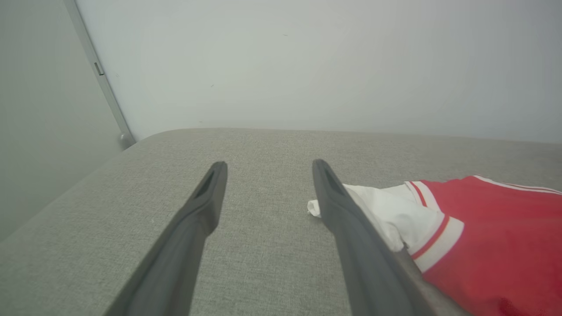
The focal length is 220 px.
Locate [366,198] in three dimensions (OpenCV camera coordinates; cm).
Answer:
(7.8, 4.2, 18.9)

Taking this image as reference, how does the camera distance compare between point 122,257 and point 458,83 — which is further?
point 458,83

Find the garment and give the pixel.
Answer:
(483, 228)

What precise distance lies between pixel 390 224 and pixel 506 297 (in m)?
0.079

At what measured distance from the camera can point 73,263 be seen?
0.646 ft

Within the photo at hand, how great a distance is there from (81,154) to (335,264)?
2.402 feet

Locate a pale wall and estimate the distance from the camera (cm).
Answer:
[308, 66], 52.8 cm

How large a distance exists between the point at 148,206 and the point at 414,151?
1.231 ft

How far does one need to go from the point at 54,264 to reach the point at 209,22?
538 mm

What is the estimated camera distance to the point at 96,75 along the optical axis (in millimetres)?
615

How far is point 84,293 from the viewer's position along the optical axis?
172mm

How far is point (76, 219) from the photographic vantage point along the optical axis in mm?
248

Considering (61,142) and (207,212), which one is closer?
(207,212)

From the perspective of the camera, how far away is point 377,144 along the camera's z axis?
34.8 centimetres

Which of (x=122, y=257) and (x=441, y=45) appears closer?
(x=122, y=257)

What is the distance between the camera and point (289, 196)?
0.820ft

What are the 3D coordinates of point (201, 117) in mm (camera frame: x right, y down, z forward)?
(-238, -106, 664)

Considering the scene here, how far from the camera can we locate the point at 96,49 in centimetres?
60.3

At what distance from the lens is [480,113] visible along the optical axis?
19.99 inches
